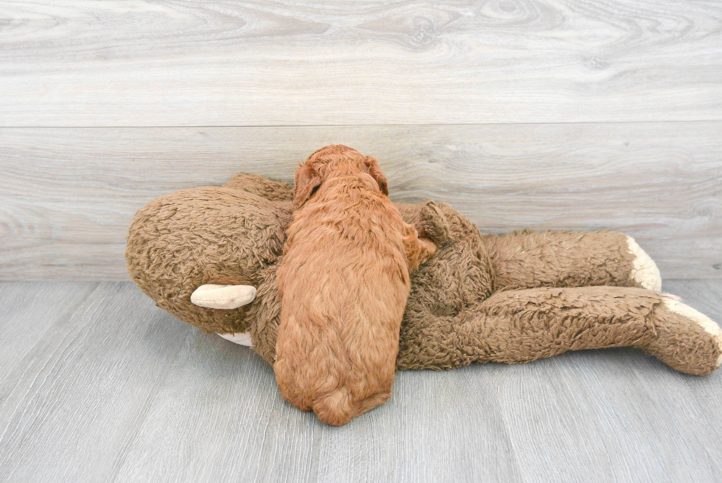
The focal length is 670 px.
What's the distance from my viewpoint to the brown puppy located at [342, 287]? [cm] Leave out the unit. 66.4
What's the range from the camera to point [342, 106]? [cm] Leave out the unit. 84.3
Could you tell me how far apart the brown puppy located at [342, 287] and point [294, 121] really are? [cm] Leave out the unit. 28.1
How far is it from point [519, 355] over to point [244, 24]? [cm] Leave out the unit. 50.9
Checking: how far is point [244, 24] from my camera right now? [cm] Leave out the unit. 80.9
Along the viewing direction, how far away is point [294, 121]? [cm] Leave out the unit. 85.0
